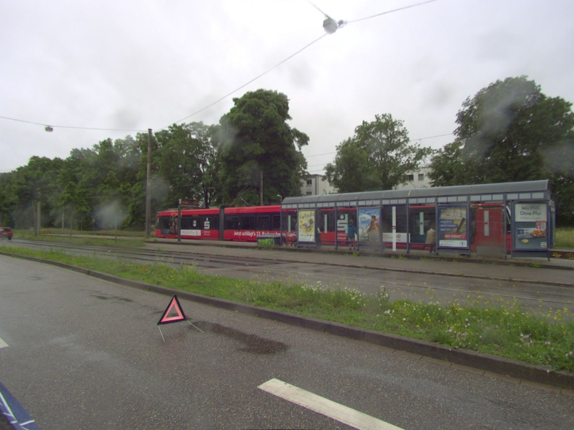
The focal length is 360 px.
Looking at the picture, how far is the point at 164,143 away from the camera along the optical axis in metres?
59.9

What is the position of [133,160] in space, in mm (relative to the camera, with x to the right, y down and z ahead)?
(-28290, -9723, 65405)

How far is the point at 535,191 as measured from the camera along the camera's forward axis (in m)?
13.6

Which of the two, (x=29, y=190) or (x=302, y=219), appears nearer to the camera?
(x=302, y=219)

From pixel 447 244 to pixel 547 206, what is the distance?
3.83 metres

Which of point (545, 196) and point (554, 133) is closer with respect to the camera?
point (545, 196)

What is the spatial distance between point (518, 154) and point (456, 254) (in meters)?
32.0

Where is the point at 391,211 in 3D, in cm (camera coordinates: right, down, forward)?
(501, -14, 1734)

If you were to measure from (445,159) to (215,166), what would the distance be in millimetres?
36630

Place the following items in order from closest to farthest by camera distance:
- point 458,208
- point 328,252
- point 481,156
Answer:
1. point 458,208
2. point 328,252
3. point 481,156

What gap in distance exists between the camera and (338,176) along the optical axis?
55.1 meters

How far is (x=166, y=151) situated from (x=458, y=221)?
4382cm

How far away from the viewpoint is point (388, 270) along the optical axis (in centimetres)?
1364

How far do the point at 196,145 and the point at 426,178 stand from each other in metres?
45.8

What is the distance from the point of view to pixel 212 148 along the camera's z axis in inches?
2051

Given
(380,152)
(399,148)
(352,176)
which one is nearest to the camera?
(352,176)

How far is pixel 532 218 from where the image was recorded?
45.7ft

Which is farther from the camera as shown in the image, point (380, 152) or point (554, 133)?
point (380, 152)

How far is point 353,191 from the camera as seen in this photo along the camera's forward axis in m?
50.6

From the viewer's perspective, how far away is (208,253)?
21550 millimetres

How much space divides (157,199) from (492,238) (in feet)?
160

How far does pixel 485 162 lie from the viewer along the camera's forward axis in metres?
44.8

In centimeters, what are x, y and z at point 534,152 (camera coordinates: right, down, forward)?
(2777, -686, 4064)
